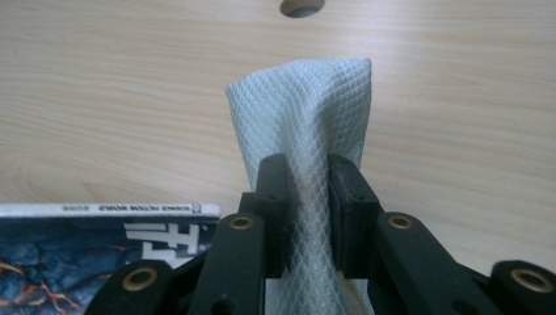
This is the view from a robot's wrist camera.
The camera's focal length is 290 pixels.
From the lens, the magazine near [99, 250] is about 17.3 centimetres away.
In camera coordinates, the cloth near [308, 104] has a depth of 9.7 centimetres.
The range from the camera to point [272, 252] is 7.8 centimetres.
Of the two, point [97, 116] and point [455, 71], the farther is point [97, 116].
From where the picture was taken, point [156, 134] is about 25.4 centimetres away.
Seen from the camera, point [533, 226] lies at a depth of 16.4 centimetres.
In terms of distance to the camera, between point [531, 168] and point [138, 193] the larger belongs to point [138, 193].
